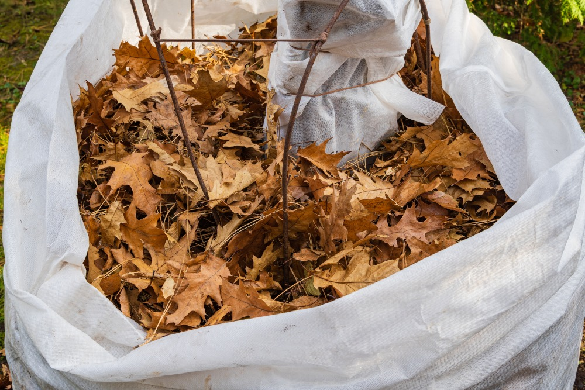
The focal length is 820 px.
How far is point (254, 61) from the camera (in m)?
1.72
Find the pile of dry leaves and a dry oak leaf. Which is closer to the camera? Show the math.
Pile of dry leaves: at (246, 196), depth ≈ 136.9 cm
Dry oak leaf: at (354, 274), depth ≈ 123.1 cm
Depths: 123.1 < 136.9
Closer: dry oak leaf
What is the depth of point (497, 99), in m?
1.36
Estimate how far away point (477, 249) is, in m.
1.06
